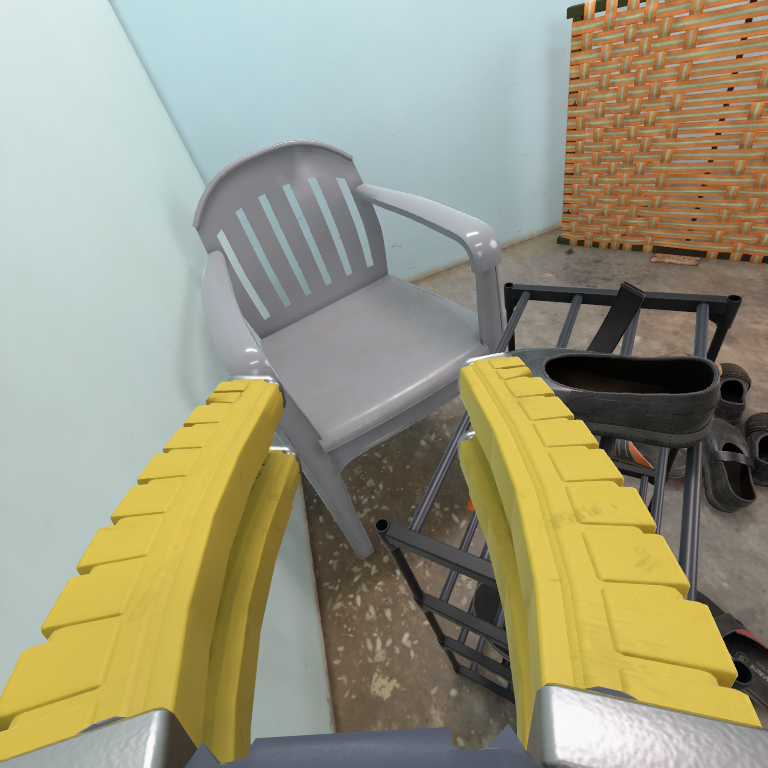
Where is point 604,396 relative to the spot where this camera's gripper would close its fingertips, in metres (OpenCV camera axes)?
(0.211, -0.003, 0.239)

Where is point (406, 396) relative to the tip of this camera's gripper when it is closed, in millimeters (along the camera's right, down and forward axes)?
(48, 10, 671)

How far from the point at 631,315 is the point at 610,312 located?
2.0 centimetres

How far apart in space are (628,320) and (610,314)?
0.72 inches

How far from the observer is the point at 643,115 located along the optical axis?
136.3cm

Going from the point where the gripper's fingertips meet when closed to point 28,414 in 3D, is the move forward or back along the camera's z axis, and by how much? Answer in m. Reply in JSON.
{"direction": "forward", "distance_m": 0.232}

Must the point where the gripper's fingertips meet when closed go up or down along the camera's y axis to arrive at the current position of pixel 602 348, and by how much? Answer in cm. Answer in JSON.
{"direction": "up", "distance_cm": 5.4}

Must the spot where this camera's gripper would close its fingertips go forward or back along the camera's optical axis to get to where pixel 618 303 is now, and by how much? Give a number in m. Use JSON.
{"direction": "forward", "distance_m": 0.278}

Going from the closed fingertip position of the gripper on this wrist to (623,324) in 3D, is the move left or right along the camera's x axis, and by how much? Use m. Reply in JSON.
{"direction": "right", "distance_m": 0.258}

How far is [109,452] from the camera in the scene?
0.466m

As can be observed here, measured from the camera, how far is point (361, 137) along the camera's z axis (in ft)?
4.927

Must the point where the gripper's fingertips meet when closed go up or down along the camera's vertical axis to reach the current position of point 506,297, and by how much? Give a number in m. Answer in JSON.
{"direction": "up", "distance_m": 0.151}

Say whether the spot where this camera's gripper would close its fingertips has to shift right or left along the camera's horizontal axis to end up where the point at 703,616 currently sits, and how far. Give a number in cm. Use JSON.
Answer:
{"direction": "right", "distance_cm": 4.8}

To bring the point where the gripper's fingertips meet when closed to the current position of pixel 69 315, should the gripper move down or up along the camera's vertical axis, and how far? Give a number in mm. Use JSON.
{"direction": "up", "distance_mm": 97}

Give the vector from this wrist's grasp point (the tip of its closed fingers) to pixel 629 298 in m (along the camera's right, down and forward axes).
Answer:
(0.250, -0.101, 0.266)

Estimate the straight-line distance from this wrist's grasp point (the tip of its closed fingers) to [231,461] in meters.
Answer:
0.057

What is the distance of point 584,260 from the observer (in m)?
1.716

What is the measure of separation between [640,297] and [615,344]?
5.8 centimetres

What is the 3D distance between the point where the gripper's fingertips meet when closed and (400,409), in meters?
0.672

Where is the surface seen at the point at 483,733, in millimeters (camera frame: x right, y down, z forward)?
(182, 641, 750)
